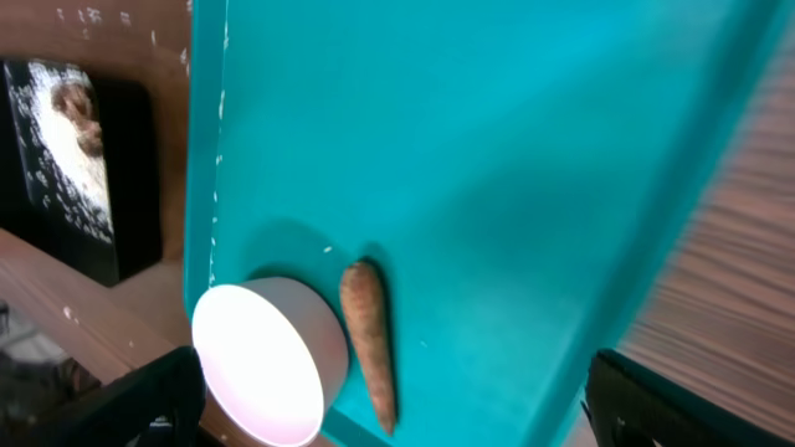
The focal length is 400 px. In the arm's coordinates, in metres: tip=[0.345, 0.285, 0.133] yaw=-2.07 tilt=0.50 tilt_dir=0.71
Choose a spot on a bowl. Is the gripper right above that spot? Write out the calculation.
Bowl: at (268, 337)
Spot straight below the gripper: (513, 229)
Offset right in the image ≈ -0.171 m
Offset up in the image ≈ -0.105 m
Image right, in the arm's axes = (cos(yaw), sin(yaw)) = (cos(-2.07), sin(-2.07)) = (-0.479, -0.878)
Image up, in the arm's axes = (-sin(yaw), cos(yaw)) = (0.878, -0.479)
Move = offset right × image right + offset up × image up = -0.171 × (-0.479, -0.878) + (-0.105) × (0.878, -0.479) = (-0.010, 0.200) m
Goal = tip + move = (0.345, 0.285) + (-0.010, 0.200) = (0.335, 0.485) m
Distance to move = √((-0.010)² + 0.200²) = 0.200 m
Lined up (within 0.02 m)? 0.200 ≥ 0.02, so no
